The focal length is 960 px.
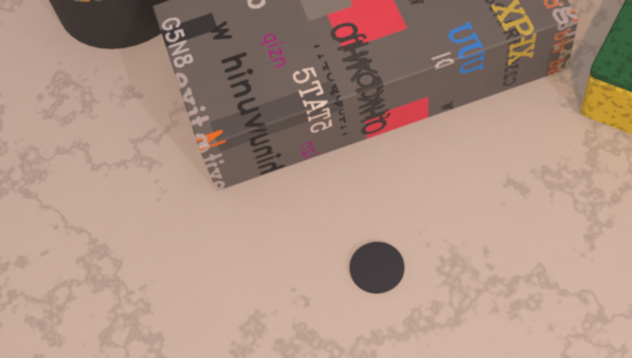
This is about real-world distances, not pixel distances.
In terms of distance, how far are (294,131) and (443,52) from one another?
78 millimetres

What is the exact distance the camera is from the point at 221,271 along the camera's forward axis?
17.51 inches

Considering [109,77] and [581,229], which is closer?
[581,229]

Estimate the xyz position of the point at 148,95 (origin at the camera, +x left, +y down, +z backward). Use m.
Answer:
(0.087, -0.043, -0.498)

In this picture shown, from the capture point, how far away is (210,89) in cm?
44.5

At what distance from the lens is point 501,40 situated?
44.0 centimetres

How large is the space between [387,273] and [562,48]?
138 mm

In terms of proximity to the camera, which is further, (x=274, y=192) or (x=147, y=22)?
(x=147, y=22)

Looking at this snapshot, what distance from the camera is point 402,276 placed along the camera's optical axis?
1.420ft

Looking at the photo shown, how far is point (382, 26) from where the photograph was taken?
451 millimetres

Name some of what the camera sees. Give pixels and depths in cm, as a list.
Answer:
- box (345, 68): 44.2 cm
- coin (376, 267): 43.5 cm

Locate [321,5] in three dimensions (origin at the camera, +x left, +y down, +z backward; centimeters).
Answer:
(-0.3, -8.3, -46.2)

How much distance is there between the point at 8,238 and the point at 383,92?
19.4cm

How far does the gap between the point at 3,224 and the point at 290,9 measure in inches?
6.90

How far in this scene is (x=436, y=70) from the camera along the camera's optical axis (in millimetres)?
440

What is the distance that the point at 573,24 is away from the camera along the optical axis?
44.6 cm

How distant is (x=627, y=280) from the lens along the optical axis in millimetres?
421
